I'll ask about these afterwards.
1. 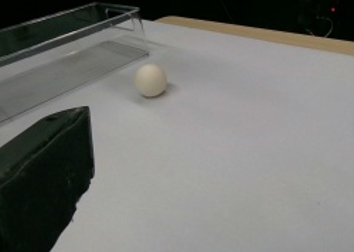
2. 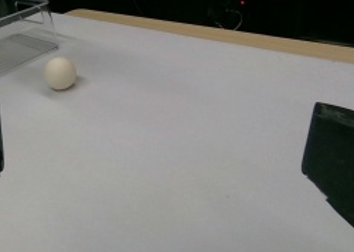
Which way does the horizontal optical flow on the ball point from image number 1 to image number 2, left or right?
Left
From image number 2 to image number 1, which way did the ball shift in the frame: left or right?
Right
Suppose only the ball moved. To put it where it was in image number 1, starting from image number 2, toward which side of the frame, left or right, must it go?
Right
